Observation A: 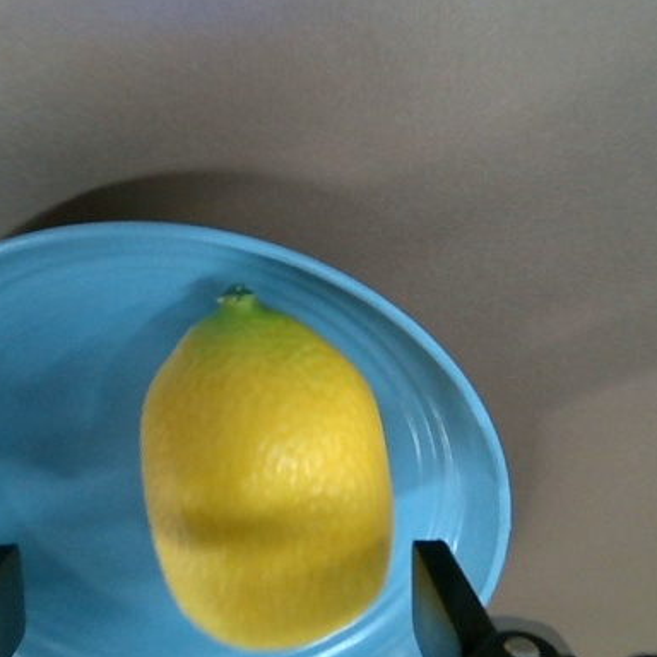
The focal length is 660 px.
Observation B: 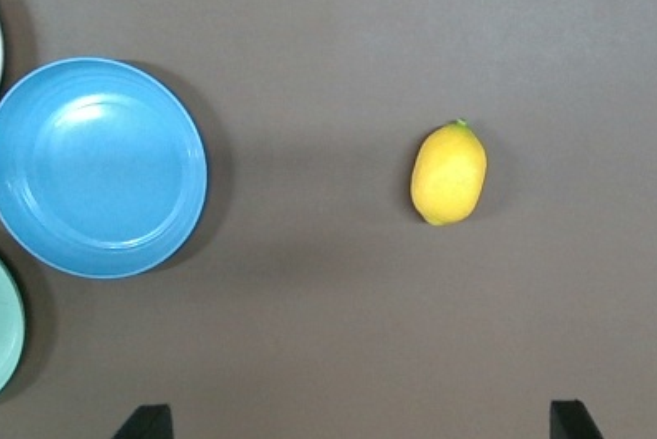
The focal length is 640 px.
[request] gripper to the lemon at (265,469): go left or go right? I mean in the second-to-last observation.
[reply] Right.
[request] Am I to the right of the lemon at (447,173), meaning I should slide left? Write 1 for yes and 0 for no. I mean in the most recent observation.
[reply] 0
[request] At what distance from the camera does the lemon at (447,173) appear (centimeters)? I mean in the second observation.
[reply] 51.0 cm, roughly.
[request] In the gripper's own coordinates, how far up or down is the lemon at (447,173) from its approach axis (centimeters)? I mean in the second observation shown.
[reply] About 2.3 cm up.
